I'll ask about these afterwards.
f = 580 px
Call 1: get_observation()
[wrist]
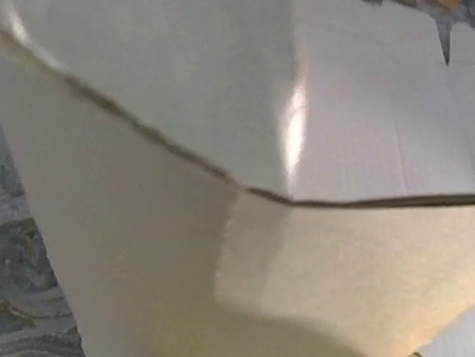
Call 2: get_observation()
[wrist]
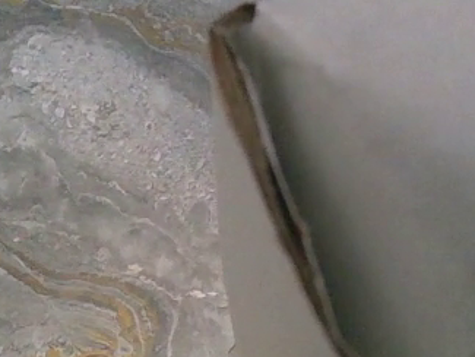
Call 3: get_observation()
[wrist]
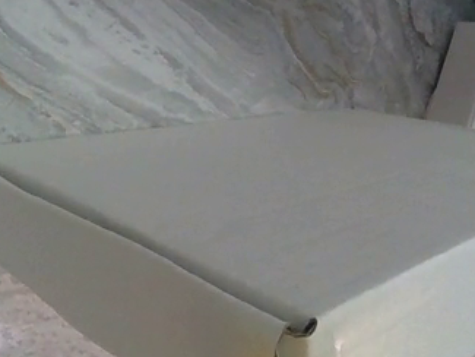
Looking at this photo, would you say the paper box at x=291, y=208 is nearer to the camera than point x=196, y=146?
yes

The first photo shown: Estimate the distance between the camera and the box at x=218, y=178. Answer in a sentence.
The box at x=218, y=178 appears at a camera distance of 5.4 centimeters.

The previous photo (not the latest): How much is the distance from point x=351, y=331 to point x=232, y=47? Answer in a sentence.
As the crow flies, point x=351, y=331 to point x=232, y=47 is 2.9 centimeters.

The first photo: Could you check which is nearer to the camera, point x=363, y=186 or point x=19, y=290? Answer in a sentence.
Between point x=363, y=186 and point x=19, y=290, the one more in the foreground is point x=19, y=290.

